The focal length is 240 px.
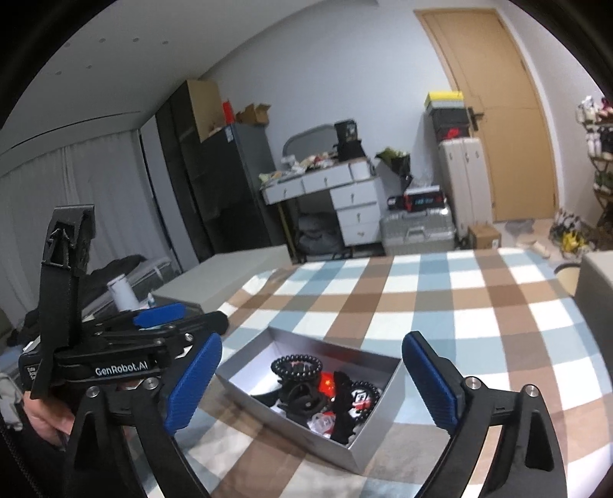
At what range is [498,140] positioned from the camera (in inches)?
51.81

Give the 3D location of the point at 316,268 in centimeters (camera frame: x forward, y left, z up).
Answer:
(62.3, -0.9, -0.6)

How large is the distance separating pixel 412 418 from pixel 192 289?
62.0 centimetres

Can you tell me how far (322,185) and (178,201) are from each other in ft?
6.415

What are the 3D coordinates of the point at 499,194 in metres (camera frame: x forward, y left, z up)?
(1.511, -1.623, 0.629)

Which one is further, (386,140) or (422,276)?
(386,140)

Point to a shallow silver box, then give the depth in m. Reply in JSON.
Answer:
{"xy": [245, 377], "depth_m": 0.265}

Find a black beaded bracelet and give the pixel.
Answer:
[297, 363]

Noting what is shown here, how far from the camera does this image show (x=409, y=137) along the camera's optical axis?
1.662 m

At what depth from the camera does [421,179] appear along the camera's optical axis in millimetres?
1491

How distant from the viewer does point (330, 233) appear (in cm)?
205.1

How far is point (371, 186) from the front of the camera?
158.4 cm

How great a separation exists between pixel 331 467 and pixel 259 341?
0.583 feet

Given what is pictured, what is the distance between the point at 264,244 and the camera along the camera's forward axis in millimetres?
2175

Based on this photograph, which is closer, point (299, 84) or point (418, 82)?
point (418, 82)

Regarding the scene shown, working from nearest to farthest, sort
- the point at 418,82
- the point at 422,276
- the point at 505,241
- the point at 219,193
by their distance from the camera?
the point at 422,276 → the point at 505,241 → the point at 418,82 → the point at 219,193

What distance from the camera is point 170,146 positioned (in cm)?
221.0

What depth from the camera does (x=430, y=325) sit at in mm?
294

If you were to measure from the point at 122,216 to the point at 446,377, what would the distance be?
140.41 inches
